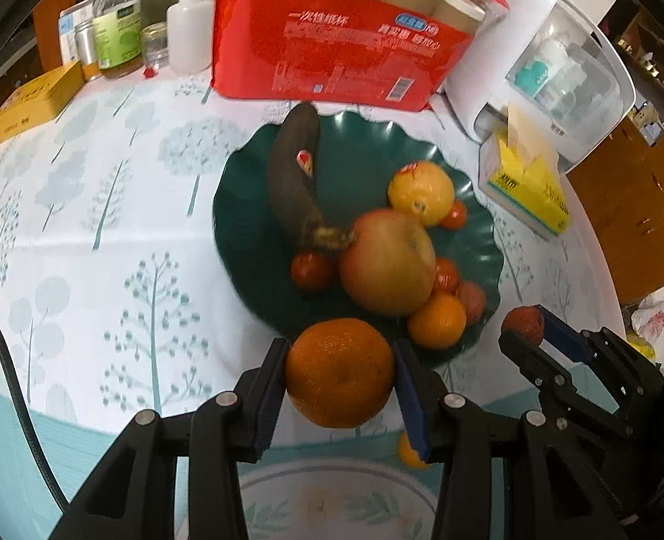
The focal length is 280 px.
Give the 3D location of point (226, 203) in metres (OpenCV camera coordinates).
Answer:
(-0.072, -0.046, 0.179)

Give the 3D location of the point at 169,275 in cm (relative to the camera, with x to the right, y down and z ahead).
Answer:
(-11.3, 0.3, 17.3)

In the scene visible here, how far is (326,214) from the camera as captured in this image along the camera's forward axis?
0.22m

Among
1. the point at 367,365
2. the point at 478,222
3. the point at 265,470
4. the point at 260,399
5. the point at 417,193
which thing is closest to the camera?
the point at 260,399

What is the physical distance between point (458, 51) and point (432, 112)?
0.425 ft

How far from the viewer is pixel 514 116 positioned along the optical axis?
25.1 centimetres

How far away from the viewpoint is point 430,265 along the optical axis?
16.0 centimetres

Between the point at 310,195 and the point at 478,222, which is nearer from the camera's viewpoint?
the point at 310,195

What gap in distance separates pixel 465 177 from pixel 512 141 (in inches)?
3.97

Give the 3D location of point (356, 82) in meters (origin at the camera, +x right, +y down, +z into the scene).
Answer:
(0.028, -0.214, 0.269)

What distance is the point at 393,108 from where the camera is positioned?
32.5cm

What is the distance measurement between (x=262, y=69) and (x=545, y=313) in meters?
0.33

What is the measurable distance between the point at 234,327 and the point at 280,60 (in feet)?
0.82

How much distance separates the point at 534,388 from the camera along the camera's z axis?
0.679 ft

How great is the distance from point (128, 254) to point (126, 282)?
0.073ft

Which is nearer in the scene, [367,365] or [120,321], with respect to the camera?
[367,365]

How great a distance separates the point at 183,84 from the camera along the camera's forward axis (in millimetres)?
262

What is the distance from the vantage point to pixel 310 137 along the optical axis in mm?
209

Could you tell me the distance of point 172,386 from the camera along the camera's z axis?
0.475 ft

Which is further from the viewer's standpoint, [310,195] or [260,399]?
[310,195]

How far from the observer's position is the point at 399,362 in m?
0.10

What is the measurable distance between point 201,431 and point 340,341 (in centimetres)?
5.9

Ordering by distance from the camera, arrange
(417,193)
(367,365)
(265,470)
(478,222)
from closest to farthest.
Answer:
(367,365) < (265,470) < (417,193) < (478,222)
